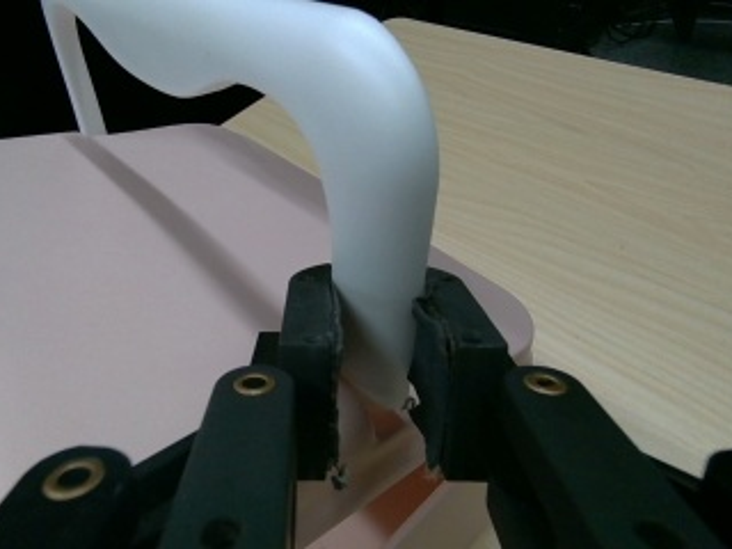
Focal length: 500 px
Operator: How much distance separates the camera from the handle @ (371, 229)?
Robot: 0.083 m
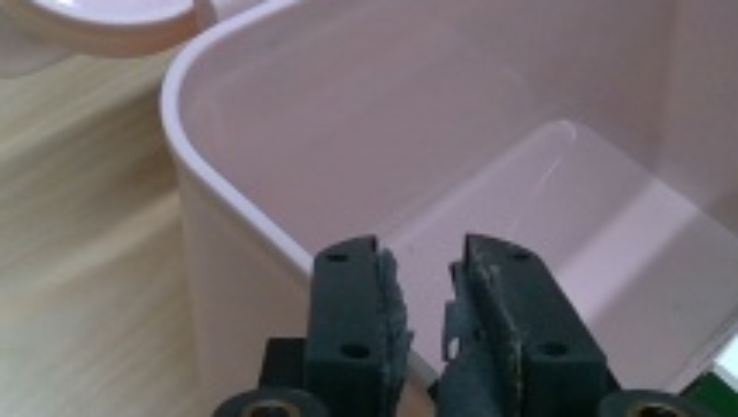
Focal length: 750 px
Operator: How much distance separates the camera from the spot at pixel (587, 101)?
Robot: 0.317 m
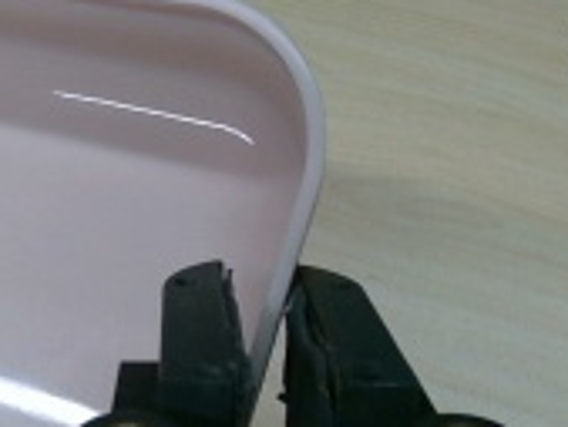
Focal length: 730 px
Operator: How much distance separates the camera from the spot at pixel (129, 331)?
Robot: 0.163 m
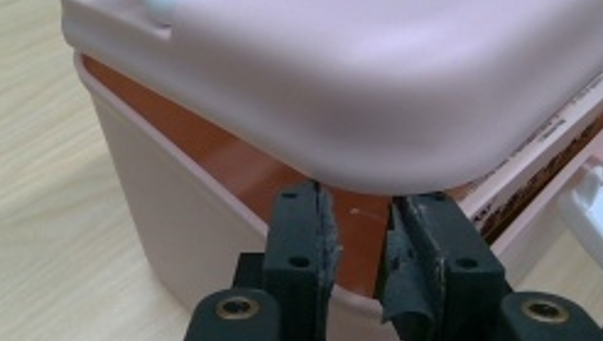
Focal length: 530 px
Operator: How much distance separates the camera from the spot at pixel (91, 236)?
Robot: 0.286 m
